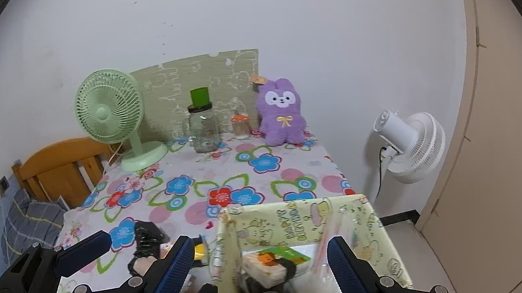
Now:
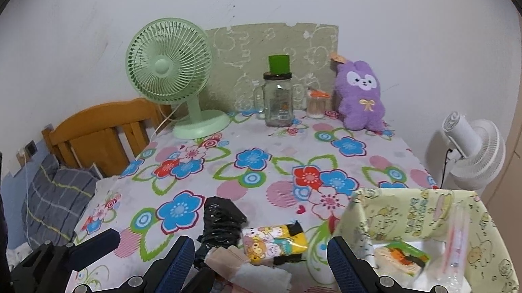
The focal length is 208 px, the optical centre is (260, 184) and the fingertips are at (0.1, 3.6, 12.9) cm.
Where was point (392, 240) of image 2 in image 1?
[275, 246]
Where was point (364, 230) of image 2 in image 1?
[218, 241]
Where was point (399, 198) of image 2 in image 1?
[263, 212]
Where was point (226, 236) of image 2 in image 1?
[150, 249]
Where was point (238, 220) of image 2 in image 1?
[158, 237]
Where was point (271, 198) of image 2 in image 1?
[189, 217]
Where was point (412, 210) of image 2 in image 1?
[283, 220]
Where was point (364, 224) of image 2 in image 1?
[218, 237]
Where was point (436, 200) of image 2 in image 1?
[308, 209]
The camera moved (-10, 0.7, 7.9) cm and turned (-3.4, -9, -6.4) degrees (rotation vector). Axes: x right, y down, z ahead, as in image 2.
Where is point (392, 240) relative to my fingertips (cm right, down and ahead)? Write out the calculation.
In image 1: (275, 246)
Lens distortion: too large to triangulate
Estimated depth: about 21.4 cm
Right of the camera: about 16.4 cm
Down from the camera: about 7.0 cm
From the fingertips = (right, down, depth) - fingertips = (16.4, 7.0, 21.4) - (0.1, 3.6, 12.9) = (16.3, 3.4, 8.5) cm
Between the fingers? no
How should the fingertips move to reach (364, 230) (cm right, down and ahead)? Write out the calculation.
In image 1: (218, 241)
Lens distortion: too large to triangulate
Estimated depth: about 14.8 cm
Right of the camera: about 8.3 cm
Down from the camera: about 3.6 cm
From the fingertips = (right, down, depth) - fingertips = (8.3, 3.6, 14.8) - (0.1, 3.6, 12.9) = (8.2, 0.0, 1.9) cm
Between the fingers? no
